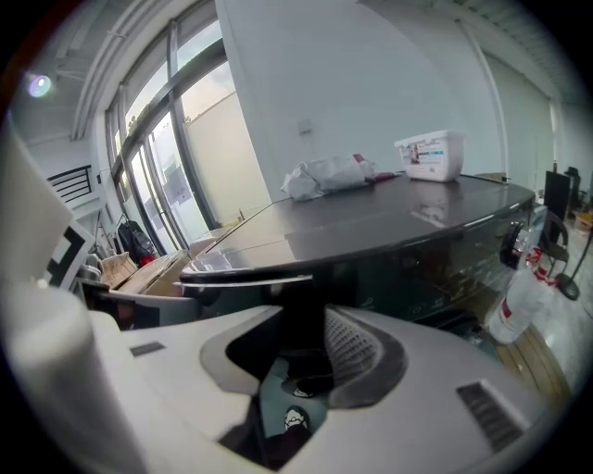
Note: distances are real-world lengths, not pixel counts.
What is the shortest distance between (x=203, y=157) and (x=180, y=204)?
2.408 feet

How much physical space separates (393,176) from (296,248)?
0.41 m

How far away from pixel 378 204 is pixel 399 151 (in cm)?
24.3

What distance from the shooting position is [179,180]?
1.34 m

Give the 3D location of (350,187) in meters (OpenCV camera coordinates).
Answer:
(0.123, -0.120, 0.333)

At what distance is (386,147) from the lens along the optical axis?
0.76m

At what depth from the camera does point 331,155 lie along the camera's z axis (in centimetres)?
83.8

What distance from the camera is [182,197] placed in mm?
1435

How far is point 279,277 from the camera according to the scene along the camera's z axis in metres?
0.12

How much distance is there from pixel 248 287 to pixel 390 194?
234 millimetres

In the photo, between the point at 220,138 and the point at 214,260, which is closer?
the point at 214,260

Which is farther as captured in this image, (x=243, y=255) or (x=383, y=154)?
(x=383, y=154)

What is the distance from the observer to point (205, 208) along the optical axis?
1411 mm

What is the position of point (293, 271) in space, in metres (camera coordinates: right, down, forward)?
(-0.008, 0.032, 0.116)

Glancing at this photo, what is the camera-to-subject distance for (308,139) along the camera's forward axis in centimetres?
81.5

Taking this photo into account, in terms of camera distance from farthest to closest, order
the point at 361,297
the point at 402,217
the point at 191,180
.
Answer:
the point at 191,180, the point at 402,217, the point at 361,297

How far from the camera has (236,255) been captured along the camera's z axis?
0.492ft
